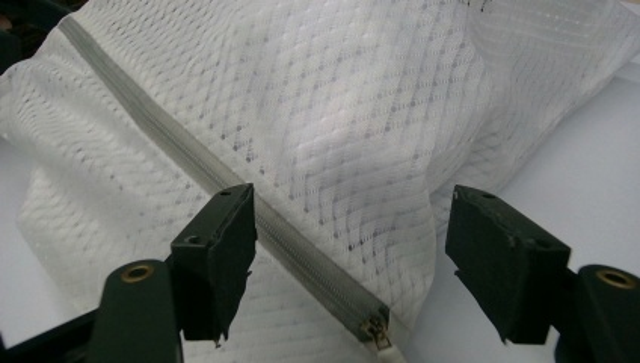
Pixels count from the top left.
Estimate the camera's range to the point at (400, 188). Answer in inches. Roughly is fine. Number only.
5
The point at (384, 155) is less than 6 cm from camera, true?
no
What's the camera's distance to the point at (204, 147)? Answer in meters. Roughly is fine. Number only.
0.15
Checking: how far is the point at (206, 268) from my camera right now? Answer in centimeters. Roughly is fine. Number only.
7
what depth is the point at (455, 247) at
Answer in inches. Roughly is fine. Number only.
4
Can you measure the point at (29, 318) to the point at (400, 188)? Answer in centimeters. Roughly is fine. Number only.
20
